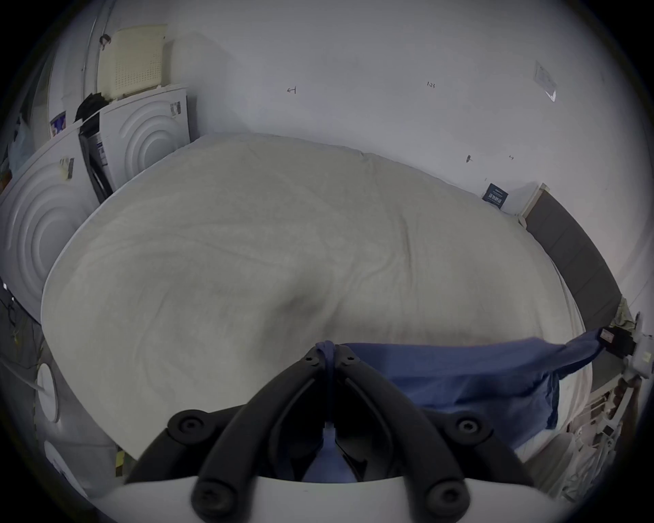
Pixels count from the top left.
depth of the spot at pixel (478, 217)
I need it in centimeters. No need to be exact.
Answer: around 63 centimeters
Depth to the spot at pixel (456, 269), please. I need it in centimeters. No need to be exact.
Answer: around 38 centimeters
Straight-line distance, the spot at pixel (456, 269) to the spot at pixel (256, 175) (centimeters)? No need to be exact.
Answer: around 56 centimeters
I'm wondering how far the spot at pixel (222, 128) is from the spot at pixel (276, 214). I need it in centimeters. No need to be exact.
Answer: around 100 centimeters
what is distance of the spot at pixel (222, 128) to the camera
I need it in centimeters. No need to be exact.
Answer: around 87 centimeters
distance from camera to the spot at pixel (279, 169) (centimeters)? No need to be exact.
Answer: around 53 centimeters
